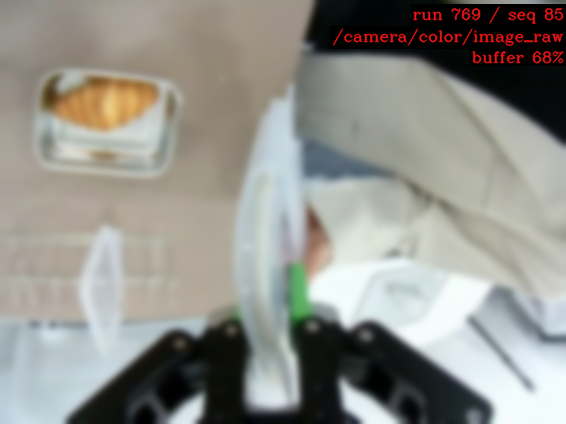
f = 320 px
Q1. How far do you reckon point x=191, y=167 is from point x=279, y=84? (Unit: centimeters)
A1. 18.1cm

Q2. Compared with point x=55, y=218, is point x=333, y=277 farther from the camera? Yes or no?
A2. yes

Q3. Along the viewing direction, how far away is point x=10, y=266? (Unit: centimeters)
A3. 41.1cm

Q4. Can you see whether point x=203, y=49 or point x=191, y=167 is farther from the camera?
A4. point x=191, y=167

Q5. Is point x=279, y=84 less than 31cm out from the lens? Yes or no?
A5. no

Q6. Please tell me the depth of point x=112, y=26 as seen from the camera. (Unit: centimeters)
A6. 32.0cm

